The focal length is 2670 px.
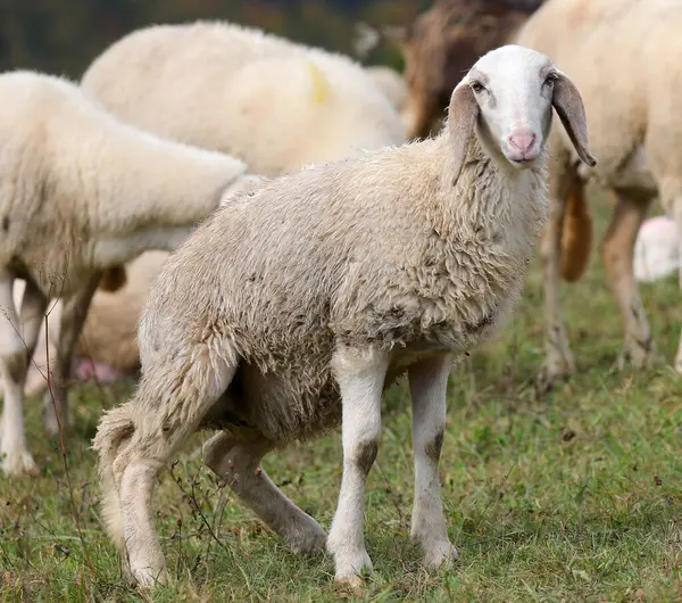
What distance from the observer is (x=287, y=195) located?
324 inches

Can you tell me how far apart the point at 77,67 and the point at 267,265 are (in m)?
29.4

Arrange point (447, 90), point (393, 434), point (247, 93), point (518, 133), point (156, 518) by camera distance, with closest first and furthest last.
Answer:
point (518, 133) → point (156, 518) → point (393, 434) → point (247, 93) → point (447, 90)

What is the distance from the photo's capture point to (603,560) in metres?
7.58

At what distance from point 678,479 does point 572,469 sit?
0.72 metres

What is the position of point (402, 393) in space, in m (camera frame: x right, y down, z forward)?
(0.30, 0.45, 13.00)

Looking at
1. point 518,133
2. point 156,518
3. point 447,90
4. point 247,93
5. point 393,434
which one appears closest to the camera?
point 518,133

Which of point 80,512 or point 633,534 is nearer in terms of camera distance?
point 633,534

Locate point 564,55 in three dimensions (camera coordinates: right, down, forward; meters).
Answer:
(1.18, -1.30, 14.06)

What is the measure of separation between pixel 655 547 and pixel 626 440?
2.91 meters

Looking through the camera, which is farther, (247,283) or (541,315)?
(541,315)

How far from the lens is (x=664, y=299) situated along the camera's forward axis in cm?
1650

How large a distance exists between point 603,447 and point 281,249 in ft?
9.84

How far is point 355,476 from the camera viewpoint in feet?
25.3

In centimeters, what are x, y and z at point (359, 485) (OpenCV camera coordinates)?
(5, 53, 771)

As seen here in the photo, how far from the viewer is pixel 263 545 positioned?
28.7ft

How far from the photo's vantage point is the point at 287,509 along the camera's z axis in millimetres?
8602

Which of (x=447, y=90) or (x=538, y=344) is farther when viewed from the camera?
(x=447, y=90)

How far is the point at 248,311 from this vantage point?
799 centimetres

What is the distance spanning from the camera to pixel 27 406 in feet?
46.8

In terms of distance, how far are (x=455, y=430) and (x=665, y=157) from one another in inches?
73.9

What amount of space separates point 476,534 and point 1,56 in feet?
95.8

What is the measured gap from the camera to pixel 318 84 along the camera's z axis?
14.2 metres
